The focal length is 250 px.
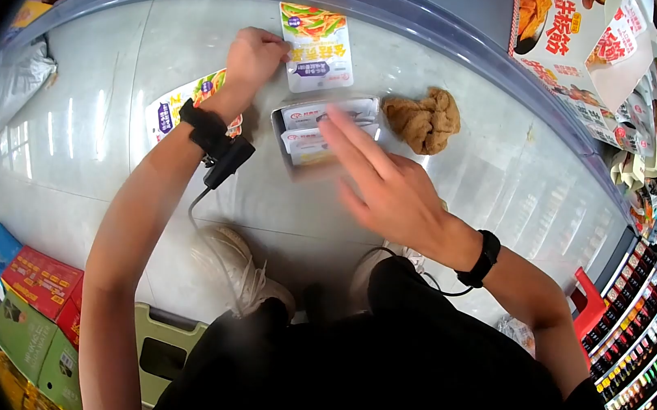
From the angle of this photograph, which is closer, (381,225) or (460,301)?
(381,225)

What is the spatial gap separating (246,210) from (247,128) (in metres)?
0.146

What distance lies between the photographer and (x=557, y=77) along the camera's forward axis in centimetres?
15.4

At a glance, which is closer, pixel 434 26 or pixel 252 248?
pixel 434 26

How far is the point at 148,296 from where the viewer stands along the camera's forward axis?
0.495 meters

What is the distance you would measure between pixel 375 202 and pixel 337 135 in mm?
71

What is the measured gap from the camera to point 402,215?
0.231 m

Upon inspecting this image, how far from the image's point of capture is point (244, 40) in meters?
0.244

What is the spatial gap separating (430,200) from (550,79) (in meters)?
0.216

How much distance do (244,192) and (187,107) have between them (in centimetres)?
22.1

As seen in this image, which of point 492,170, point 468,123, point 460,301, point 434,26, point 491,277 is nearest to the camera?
point 434,26

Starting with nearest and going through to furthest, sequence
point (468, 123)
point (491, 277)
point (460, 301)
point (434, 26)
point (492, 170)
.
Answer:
point (434, 26) → point (491, 277) → point (468, 123) → point (492, 170) → point (460, 301)

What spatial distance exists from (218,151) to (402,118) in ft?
0.869

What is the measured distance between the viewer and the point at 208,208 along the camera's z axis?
16.44 inches

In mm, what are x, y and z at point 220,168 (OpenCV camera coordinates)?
(-122, -42, 262)

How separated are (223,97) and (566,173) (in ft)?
2.961

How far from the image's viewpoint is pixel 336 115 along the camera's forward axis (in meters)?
0.225

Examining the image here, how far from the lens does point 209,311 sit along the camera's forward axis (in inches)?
21.14

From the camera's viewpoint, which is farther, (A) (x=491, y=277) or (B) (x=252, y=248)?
(B) (x=252, y=248)

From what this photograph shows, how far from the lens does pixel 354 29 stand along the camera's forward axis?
0.315m

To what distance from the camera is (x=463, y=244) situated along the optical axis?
9.19 inches

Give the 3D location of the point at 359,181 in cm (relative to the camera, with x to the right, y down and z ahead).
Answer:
(2.8, -2.1, 22.4)

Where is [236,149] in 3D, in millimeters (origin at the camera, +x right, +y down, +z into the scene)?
(-105, -63, 267)
